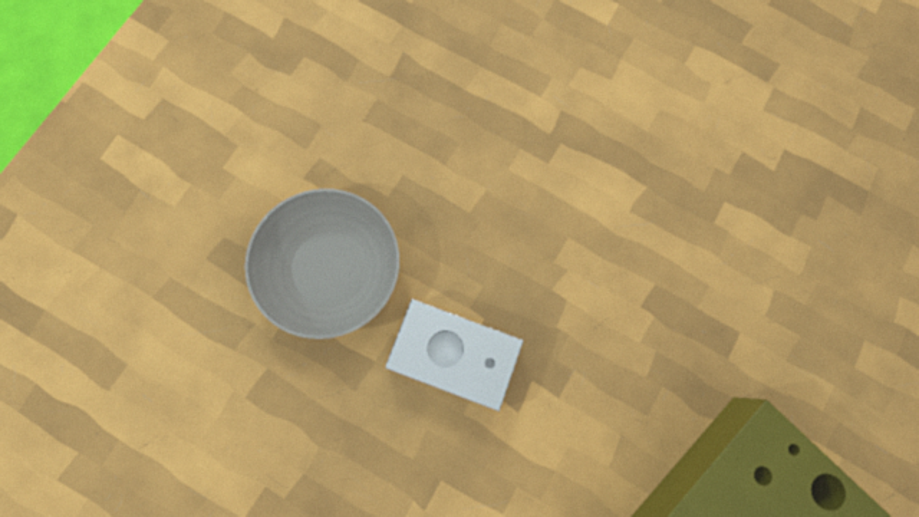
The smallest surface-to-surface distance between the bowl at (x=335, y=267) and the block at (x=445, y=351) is 12 millimeters.
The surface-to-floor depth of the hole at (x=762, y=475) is 10 millimeters.
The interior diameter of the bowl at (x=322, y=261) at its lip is 90 millimeters.
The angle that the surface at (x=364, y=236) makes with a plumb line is 56°.
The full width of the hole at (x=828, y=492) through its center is 19 millimeters.
